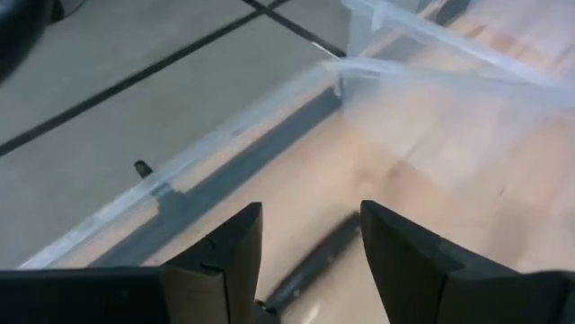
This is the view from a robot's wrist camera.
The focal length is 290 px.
Report the depth value at the dark-handled utensil at (309, 265). 9.9 in
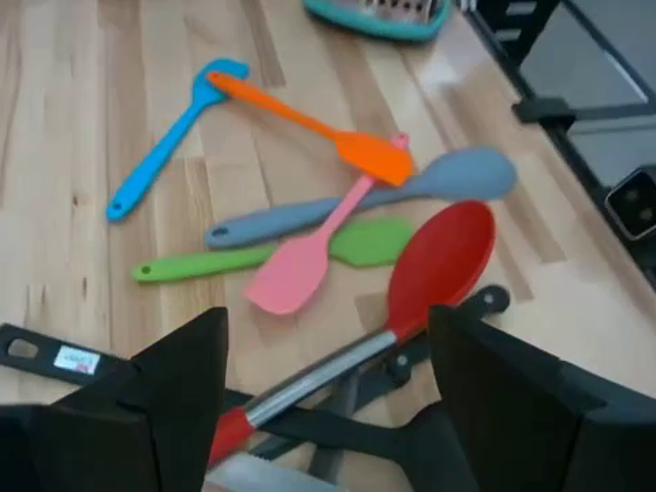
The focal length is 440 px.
Report the depth value at point (476, 347). 3.4 in
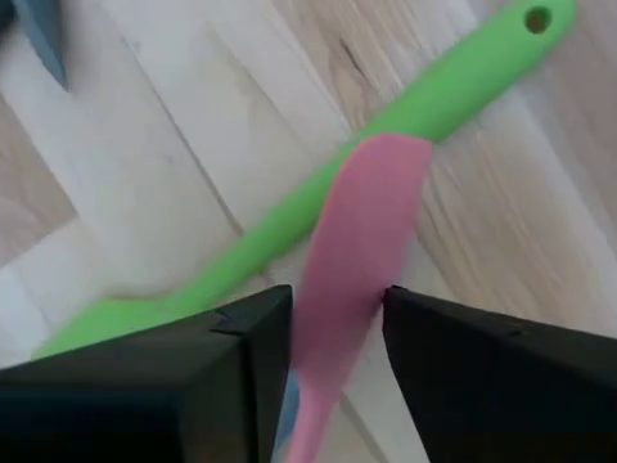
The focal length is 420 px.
Report the depth value at the blade narrows at (336, 309). 4.5 in
